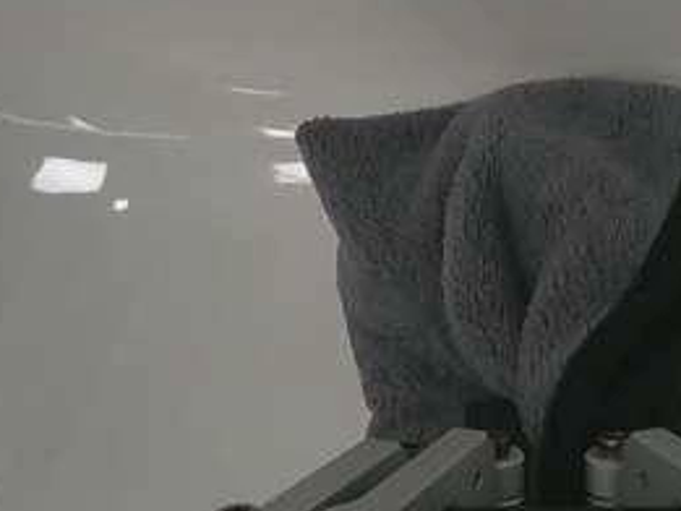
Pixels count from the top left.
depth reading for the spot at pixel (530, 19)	24.4 cm
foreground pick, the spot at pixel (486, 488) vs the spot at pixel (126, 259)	the spot at pixel (486, 488)
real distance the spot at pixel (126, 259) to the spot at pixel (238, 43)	7.9 cm
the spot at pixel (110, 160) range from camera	30.9 cm
